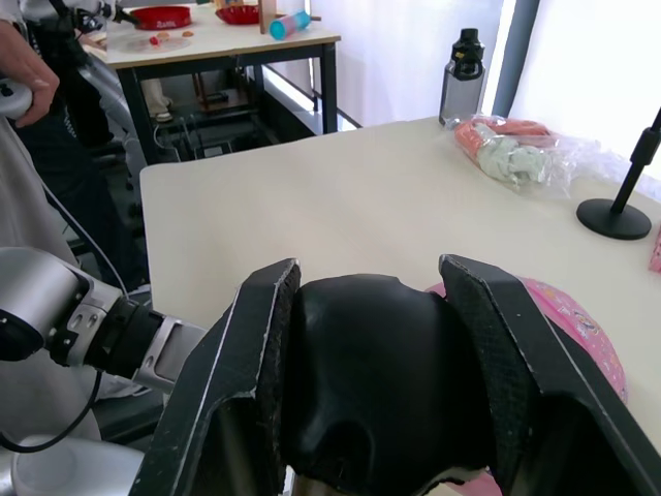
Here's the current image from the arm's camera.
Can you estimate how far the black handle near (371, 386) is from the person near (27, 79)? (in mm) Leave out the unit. 729
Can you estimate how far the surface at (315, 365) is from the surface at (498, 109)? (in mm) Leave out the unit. 1209
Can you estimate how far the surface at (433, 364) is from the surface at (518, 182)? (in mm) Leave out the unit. 739
